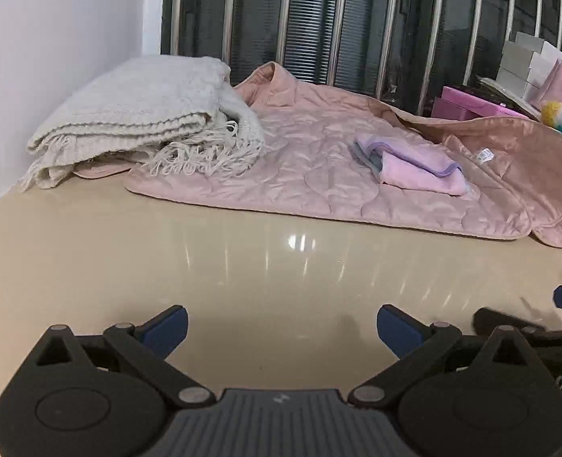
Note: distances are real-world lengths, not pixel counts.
Any idea how far pixel (197, 316) is from pixel (111, 319)? Round it. -> Around 6cm.
How far is pixel (346, 106) from where the picture was taken? Round it. -> Approximately 69cm.
From the camera, how far is pixel (159, 363)? Round it. -> Approximately 7cm.
Please verify whether the lens is less than 80cm from pixel (71, 55). -> yes
